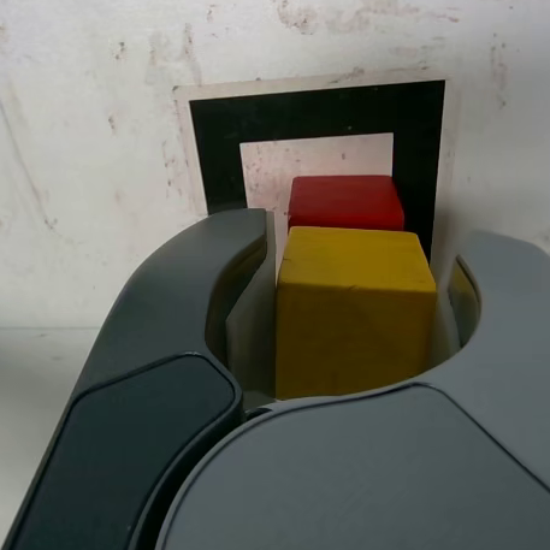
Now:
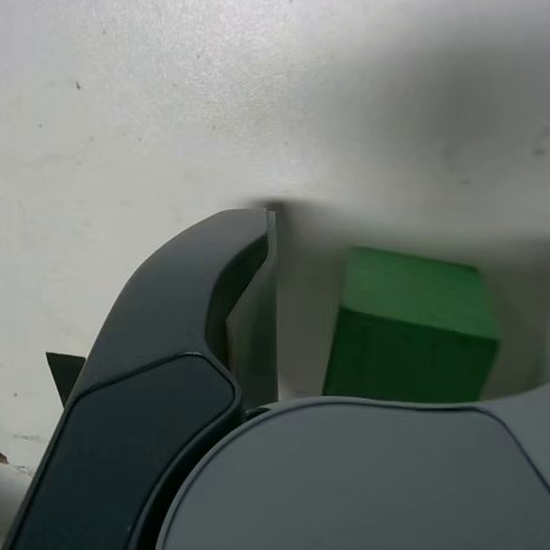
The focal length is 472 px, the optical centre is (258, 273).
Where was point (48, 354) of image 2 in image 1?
out of view
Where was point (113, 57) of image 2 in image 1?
out of view
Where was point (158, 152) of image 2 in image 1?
out of view
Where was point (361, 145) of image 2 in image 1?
out of view
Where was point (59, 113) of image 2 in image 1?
out of view
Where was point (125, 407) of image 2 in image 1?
on the gripper
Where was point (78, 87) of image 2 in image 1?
out of view
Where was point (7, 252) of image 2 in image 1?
out of view
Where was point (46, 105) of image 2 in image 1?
out of view
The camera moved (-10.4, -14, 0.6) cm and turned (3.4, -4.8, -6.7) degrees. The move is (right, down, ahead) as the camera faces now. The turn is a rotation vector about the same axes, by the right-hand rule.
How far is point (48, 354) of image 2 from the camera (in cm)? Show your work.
In image 1: out of view, so can't triangulate
Depth ≈ 20.4 cm
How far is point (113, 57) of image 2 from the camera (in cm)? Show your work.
In image 1: out of view, so can't triangulate
Depth ≈ 14.1 cm
